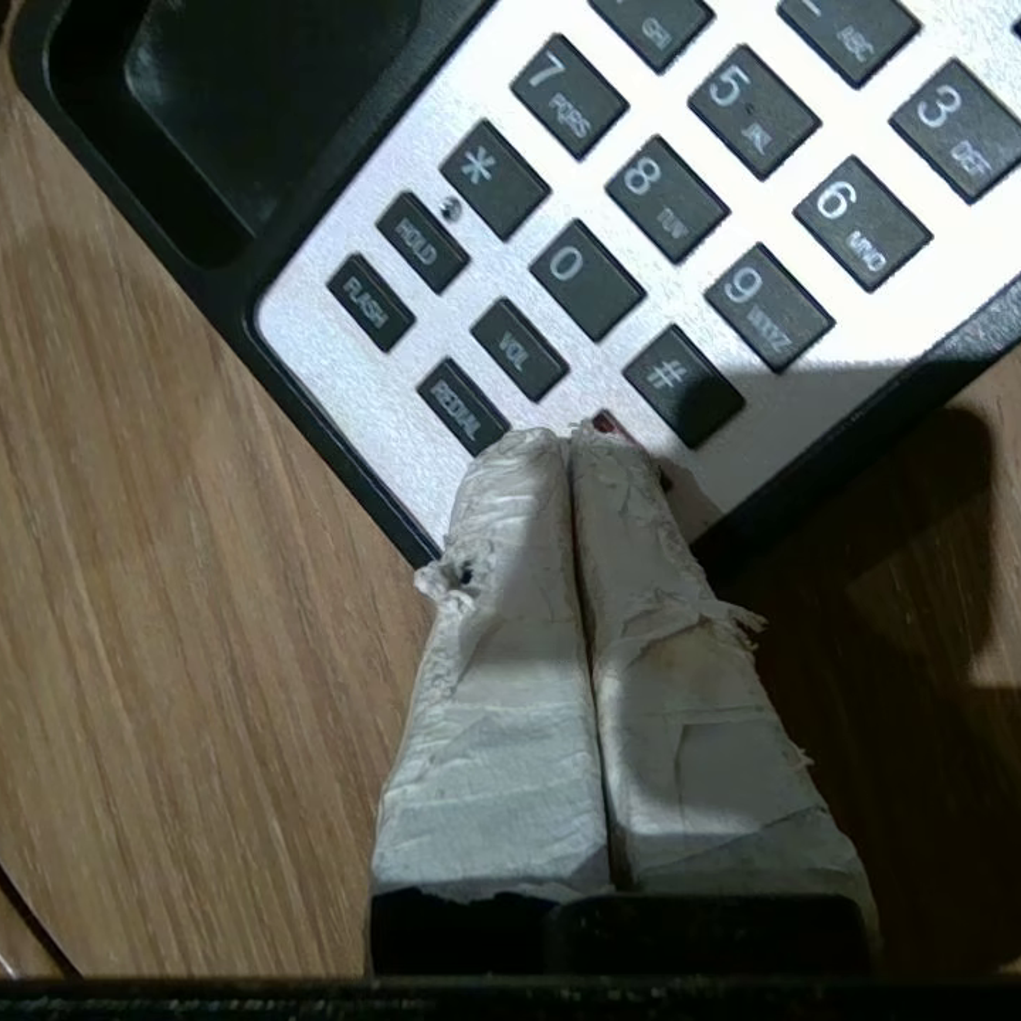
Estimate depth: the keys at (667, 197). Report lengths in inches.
4.8 in

